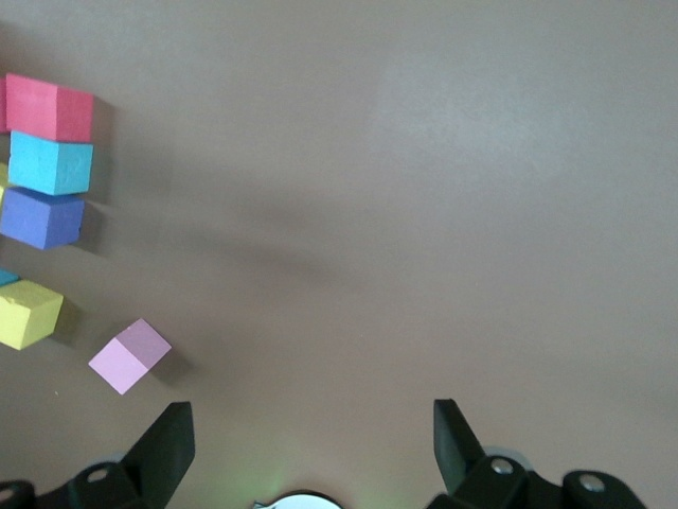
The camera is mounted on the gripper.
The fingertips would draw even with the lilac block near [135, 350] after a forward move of 35.2 centimeters.
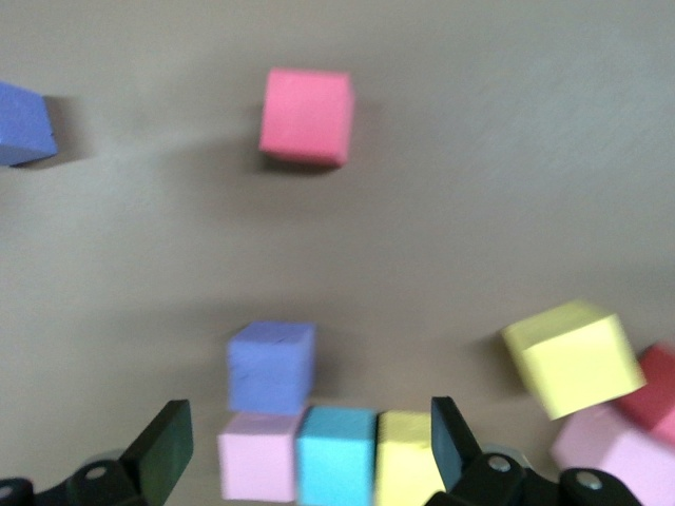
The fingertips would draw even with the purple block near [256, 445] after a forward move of 16.5 centimeters.
